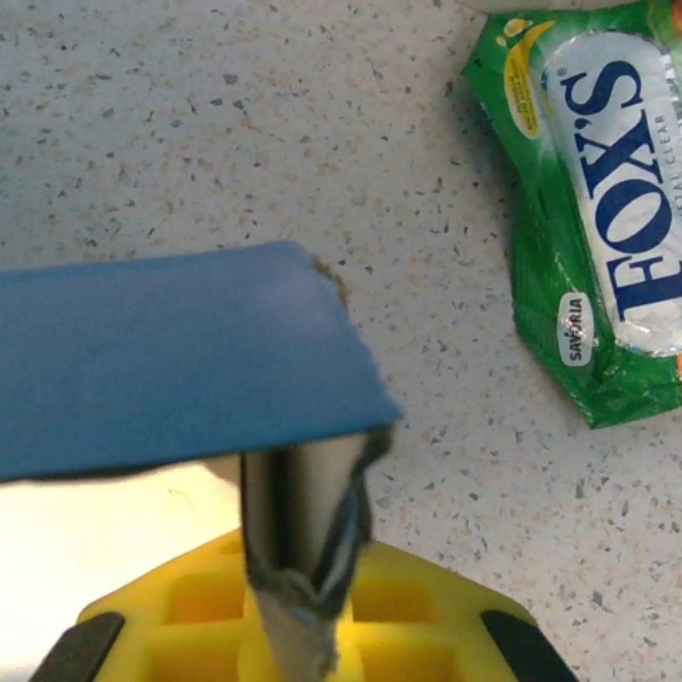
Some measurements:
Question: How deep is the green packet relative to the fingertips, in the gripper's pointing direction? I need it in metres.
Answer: 0.109

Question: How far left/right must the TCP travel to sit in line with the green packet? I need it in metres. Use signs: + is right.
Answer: 0.093

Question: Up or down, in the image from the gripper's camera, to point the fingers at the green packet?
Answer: up

